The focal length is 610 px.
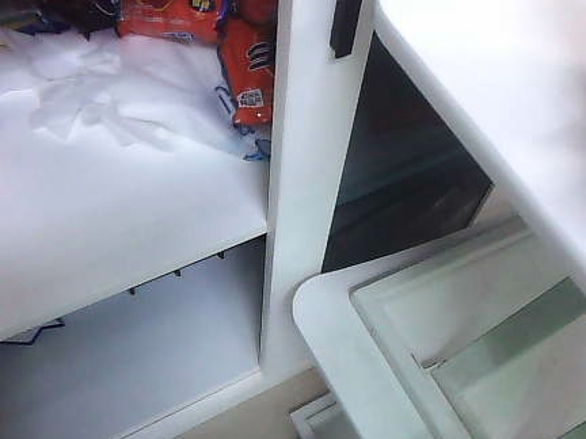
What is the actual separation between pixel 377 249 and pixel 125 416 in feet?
1.597

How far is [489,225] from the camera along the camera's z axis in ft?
2.503

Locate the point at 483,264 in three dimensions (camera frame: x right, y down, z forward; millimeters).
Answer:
(228, 54, 728)

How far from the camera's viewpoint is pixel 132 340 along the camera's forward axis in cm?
102.4

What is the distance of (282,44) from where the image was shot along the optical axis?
42.5cm

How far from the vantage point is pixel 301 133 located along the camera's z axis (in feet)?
1.658

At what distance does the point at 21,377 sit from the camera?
0.985 meters

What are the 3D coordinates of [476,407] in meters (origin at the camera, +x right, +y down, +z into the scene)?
(0.189, 0.193, 0.615)

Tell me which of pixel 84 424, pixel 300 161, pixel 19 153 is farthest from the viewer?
pixel 84 424

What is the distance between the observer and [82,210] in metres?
0.654

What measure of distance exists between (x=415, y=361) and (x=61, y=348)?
62.8cm

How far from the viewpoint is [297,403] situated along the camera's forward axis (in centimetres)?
104.0

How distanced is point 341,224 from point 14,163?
36.0 centimetres

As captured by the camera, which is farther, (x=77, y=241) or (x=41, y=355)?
(x=41, y=355)

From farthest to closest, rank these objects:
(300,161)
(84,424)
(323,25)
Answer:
(84,424) > (300,161) > (323,25)

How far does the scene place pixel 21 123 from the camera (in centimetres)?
71.6

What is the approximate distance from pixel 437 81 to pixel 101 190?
1.453 ft

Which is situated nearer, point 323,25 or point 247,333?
point 323,25

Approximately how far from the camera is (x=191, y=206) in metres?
0.660

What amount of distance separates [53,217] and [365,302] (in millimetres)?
346

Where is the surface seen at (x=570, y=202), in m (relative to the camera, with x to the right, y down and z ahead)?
(0.131, -0.008, 0.289)

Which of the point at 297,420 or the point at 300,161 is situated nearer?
the point at 300,161

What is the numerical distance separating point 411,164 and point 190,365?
1.785 ft
